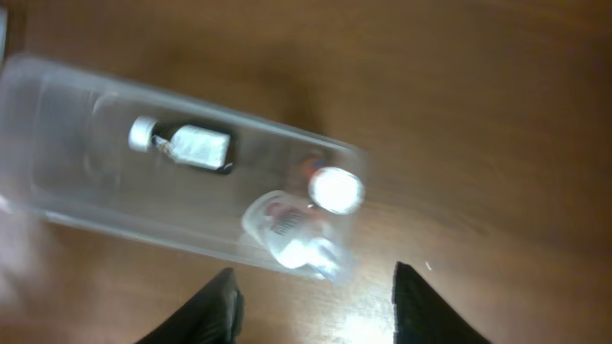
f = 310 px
Should the end effector go left or right so it's aligned with the white cap located at [337, 186]?
Options: left | right
Answer: right
how far till the fingertips are even with the white cap located at [337, 186]
Options: 15 cm | 7 cm
Answer: 15 cm
